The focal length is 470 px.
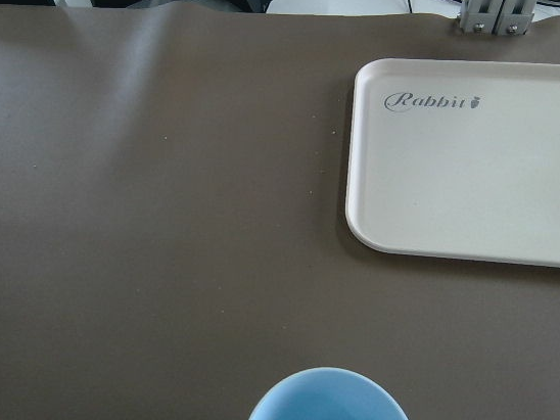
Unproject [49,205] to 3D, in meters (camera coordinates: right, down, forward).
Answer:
(-0.194, -0.003, 0.396)

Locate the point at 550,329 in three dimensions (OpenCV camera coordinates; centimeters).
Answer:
(17.7, 7.8, 31.2)

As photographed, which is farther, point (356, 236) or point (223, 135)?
point (223, 135)

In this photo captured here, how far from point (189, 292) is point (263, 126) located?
17.5 centimetres

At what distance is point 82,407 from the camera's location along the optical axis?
299mm

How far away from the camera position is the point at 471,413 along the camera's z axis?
0.285 m

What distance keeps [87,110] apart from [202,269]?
22.5cm

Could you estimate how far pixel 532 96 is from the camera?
0.440m

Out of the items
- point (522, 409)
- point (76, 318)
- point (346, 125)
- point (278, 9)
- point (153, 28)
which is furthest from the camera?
point (278, 9)

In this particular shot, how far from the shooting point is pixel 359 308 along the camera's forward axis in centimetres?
32.8

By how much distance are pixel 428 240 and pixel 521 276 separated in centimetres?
6.7

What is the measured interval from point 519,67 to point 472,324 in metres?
0.272

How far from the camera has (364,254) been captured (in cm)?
35.3

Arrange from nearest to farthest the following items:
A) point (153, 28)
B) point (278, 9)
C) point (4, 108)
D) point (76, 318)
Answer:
point (76, 318) → point (4, 108) → point (153, 28) → point (278, 9)

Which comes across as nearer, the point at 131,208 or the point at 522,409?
the point at 522,409

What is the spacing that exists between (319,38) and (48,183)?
31.2 centimetres

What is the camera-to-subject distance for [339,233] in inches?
14.36

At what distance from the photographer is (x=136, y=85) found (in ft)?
1.586

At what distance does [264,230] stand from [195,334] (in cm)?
9.5

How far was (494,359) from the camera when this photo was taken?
30.3cm

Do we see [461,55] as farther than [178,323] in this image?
Yes

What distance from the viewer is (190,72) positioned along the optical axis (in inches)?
19.32

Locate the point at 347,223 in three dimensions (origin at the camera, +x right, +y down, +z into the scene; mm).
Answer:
(52, 10, 362)
